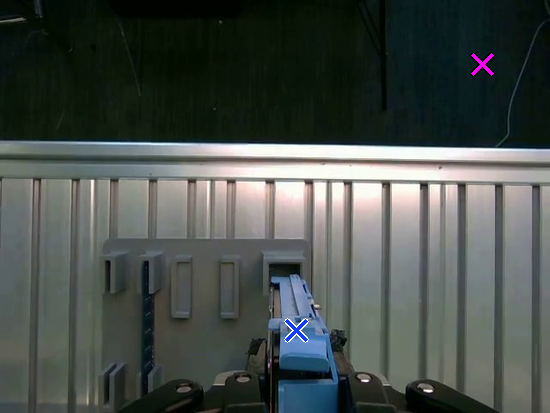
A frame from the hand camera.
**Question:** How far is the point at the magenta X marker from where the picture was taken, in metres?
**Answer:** 1.188

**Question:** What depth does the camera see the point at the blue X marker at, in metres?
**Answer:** 0.136

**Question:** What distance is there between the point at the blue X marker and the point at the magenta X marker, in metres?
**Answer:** 1.396

